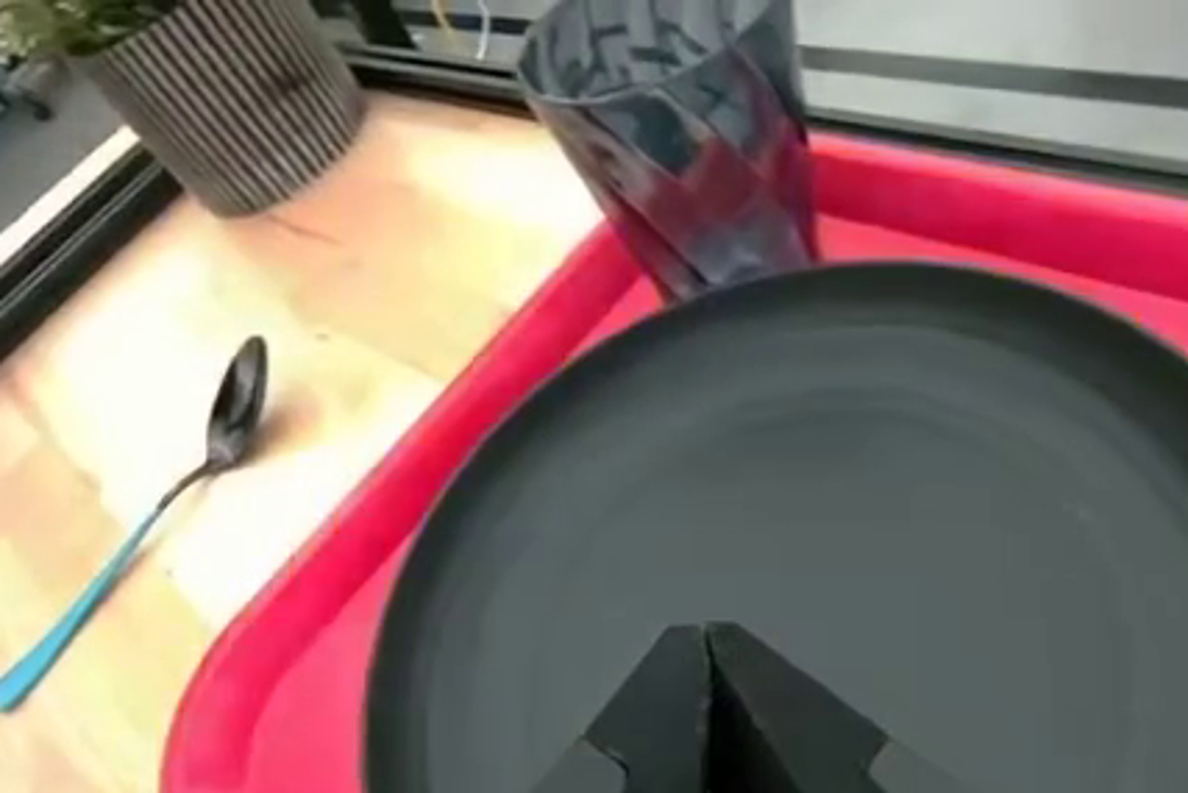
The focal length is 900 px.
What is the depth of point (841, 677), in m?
0.249
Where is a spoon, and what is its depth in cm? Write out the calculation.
Pixel: (237, 402)
Endpoints: (22, 703), (265, 371)
Size in pixels = √((265 − 22)² + (703 − 371)²) = 411 px
Actual size ≈ 18.0 cm
Distance = focal length × actual size / size in pixels = 900 × 18.0 / 411 = 39.4 cm
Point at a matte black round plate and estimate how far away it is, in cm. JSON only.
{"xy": [888, 460], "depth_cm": 27.8}
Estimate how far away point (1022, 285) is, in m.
0.256
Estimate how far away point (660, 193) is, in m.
0.285
